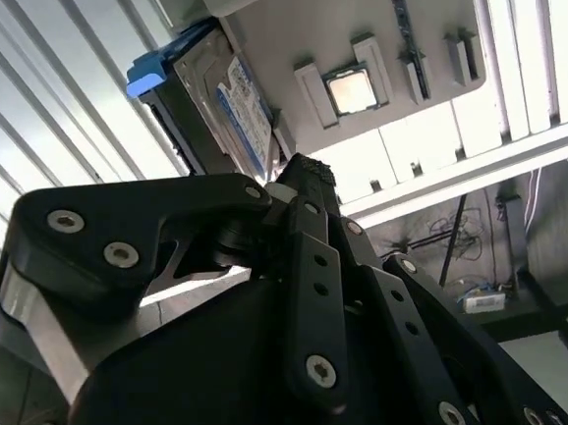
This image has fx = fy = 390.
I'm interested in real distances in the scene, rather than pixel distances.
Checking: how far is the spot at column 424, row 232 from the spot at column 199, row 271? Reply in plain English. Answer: A string stretched from the spot at column 424, row 232 to the spot at column 199, row 271 would measure 140.9 centimeters.
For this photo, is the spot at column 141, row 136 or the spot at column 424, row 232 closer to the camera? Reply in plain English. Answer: In this photo, of the spot at column 141, row 136 and the spot at column 424, row 232, the one closer to the camera is the spot at column 141, row 136.
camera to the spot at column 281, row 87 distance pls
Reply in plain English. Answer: The distance between the lens and the spot at column 281, row 87 is 31.0 centimeters.
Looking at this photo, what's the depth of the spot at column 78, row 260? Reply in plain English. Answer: The spot at column 78, row 260 lies at roughly 6.7 centimeters from the camera.
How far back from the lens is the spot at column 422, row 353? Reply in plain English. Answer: The photo places the spot at column 422, row 353 at a depth of 7.8 centimeters.
